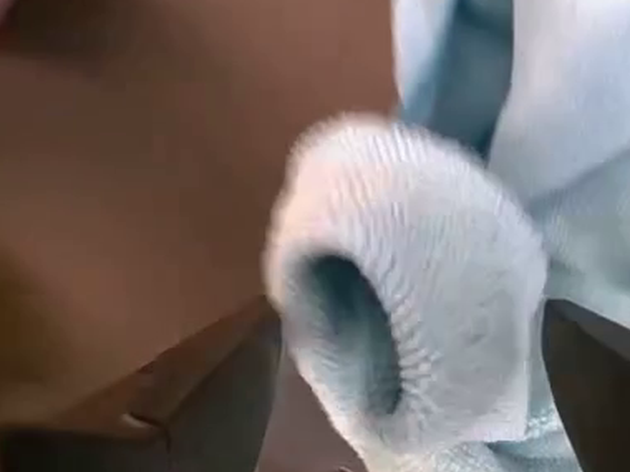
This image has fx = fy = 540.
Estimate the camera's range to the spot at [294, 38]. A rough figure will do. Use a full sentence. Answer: The range from the camera to the spot at [294, 38] is 256 millimetres.
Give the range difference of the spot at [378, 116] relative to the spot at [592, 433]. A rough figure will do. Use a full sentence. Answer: From the viewpoint, the spot at [378, 116] is farther than the spot at [592, 433] by approximately 165 millimetres.
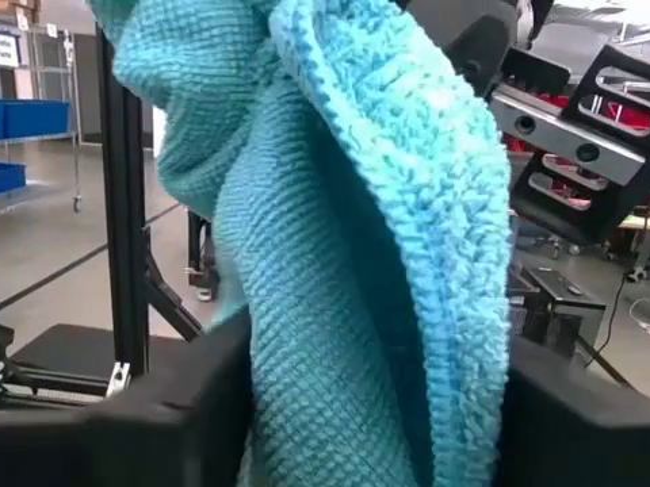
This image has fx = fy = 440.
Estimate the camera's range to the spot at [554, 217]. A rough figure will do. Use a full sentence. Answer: The range from the camera to the spot at [554, 217] is 171 millimetres.
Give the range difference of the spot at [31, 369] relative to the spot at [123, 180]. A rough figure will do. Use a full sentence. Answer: From the viewpoint, the spot at [31, 369] is farther than the spot at [123, 180] by approximately 160 millimetres.
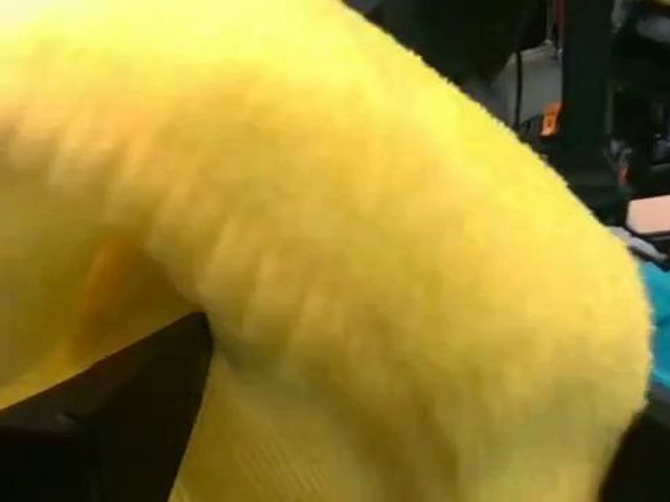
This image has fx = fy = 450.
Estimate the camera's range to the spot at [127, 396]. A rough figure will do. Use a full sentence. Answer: The range from the camera to the spot at [127, 396] is 65 millimetres.
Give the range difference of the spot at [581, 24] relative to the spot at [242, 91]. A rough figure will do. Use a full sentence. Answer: From the viewpoint, the spot at [581, 24] is farther than the spot at [242, 91] by approximately 365 millimetres.
